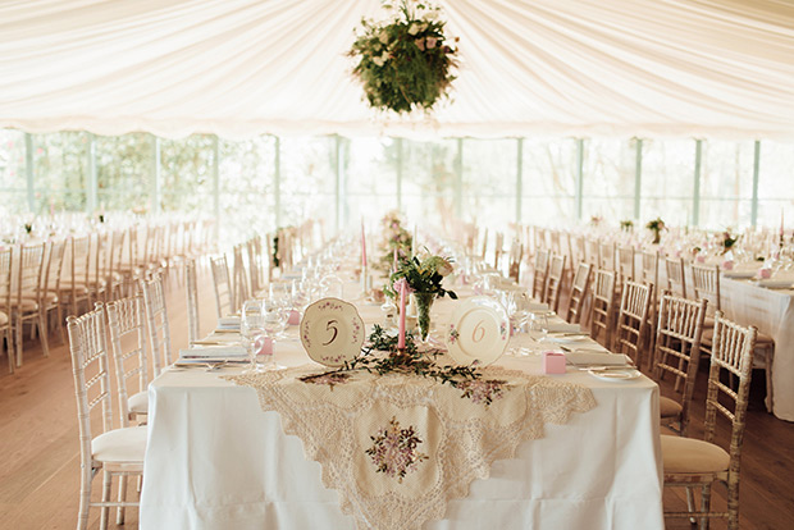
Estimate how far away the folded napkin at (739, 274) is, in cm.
611.3
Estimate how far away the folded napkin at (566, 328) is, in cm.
380.3
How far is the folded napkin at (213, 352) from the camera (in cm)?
310.9
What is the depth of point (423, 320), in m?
3.189
